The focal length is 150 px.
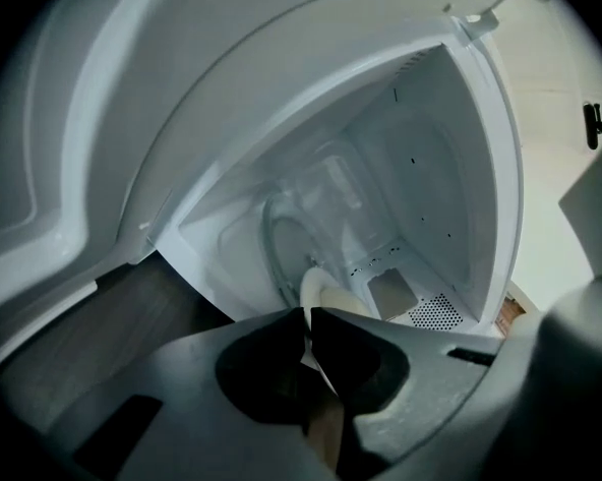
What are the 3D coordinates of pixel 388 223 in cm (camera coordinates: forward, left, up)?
(33.8, -21.2, 4.0)

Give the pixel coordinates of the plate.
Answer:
[321, 288]

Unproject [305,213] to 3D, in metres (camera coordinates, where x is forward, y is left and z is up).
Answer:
(0.333, -0.010, 0.060)

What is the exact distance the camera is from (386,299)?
0.831 ft

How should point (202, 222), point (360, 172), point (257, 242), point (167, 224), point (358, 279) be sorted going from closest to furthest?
point (167, 224) < point (202, 222) < point (257, 242) < point (360, 172) < point (358, 279)

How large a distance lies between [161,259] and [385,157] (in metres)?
0.307

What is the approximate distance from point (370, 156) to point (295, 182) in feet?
0.522

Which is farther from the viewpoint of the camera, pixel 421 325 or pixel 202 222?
pixel 421 325

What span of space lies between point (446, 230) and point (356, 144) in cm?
21.4

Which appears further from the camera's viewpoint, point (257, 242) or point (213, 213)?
point (257, 242)

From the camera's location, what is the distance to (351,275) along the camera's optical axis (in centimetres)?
36.9

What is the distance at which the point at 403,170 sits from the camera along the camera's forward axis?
0.193 meters

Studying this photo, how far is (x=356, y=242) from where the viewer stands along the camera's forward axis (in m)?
0.370

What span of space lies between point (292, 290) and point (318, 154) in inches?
10.24

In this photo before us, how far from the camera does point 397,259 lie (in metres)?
0.309

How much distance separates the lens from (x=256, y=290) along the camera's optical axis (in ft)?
0.384

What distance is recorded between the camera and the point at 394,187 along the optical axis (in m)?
0.248

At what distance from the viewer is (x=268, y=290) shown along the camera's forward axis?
0.422 feet
